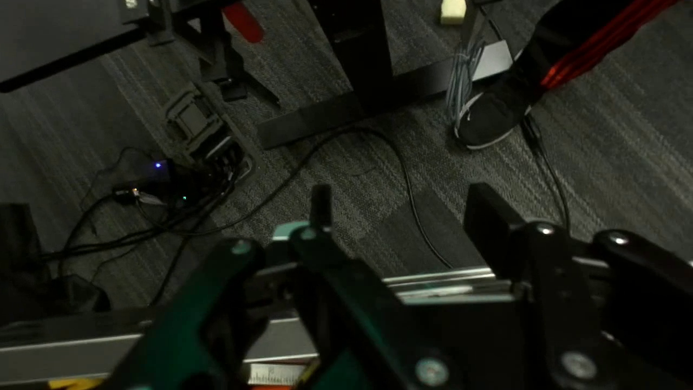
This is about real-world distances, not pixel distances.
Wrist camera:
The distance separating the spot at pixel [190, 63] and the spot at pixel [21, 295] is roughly 0.98 m.
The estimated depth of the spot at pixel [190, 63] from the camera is 1.48 m.
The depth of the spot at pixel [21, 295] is 1.32 m.
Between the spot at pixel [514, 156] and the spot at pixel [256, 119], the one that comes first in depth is the spot at pixel [514, 156].
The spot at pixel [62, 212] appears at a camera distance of 1.54 m.
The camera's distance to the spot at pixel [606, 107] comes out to 1.16 m.
